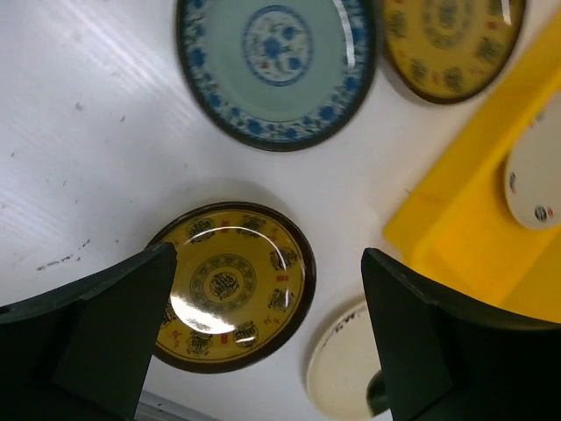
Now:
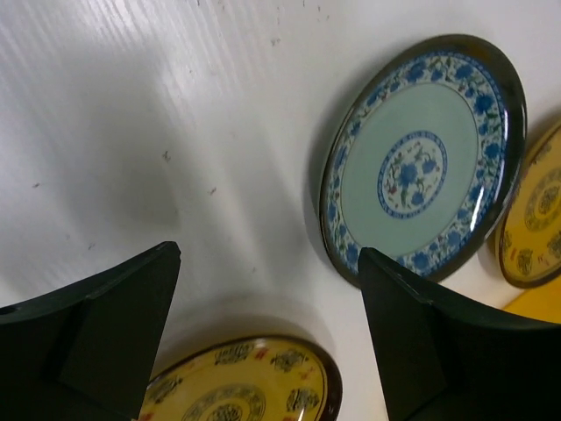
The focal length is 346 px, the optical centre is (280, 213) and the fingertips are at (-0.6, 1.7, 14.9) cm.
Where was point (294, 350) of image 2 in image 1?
[249, 217]
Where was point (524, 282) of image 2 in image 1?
[460, 98]
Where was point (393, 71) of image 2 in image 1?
out of view
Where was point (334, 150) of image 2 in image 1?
[187, 53]
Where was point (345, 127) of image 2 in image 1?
[184, 33]
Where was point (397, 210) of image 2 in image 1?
[279, 79]
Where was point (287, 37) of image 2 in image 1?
out of view
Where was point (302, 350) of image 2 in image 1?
[255, 215]
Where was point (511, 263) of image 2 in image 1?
[436, 86]
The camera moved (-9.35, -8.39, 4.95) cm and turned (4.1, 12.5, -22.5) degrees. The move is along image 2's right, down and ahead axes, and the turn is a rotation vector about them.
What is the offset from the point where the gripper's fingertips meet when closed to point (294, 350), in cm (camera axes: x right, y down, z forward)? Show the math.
Same point in image 1: (249, 217)
Lens distortion: small
Corrected for the turn = (249, 217) rotated by (-4.1, -12.5, 22.5) degrees = (168, 214)
Shift in y = 214 - 350 = -136 px
Pixels from centre = 214 - 213 = 1 px
Depth = (focal length * move down - pixels from centre * move ahead) / shift = (346 * (-8.39) - 1 * 4.95) / (-136) = (-2902.94 - 4.95) / (-136) = -2907.89 / (-136) = 21.4 cm
Right of the camera = (x - centre x) * depth / focal length = (294 - 280) * 21.4 / 346 = 0.9 cm
Down from the camera = (y - centre y) * depth / focal length = (350 - 213) * 21.4 / 346 = 8.5 cm
From the fingertips = (right, down, depth) - fingertips = (0.9, 8.5, 21.4) - (-0.6, 1.7, 14.9) = (1.5, 6.8, 6.5) cm
Is that point where the fingertips would close? no
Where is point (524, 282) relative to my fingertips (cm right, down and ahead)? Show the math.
Same point in image 1: (460, 98)
Lens distortion: small
Corrected for the turn = (460, 98) rotated by (-4.1, -12.5, 22.5) degrees = (394, 189)
Shift in x = 394 - 524 = -130 px
Pixels from centre = 394 - 280 = 114 px
Depth = (focal length * move right - pixels from centre * move ahead) / shift = (346 * (-9.35) - 114 * 4.95) / (-130) = (-3235.1 - 564.3) / (-130) = -3799.4 / (-130) = 29.2 cm
Right of the camera ≈ 20.9 cm
Down from the camera ≈ 5.9 cm
From the fingertips = (right, down, depth) - fingertips = (20.9, 5.9, 29.2) - (-0.6, 1.7, 14.9) = (21.5, 4.2, 14.3) cm
Is that point where the fingertips would close? no
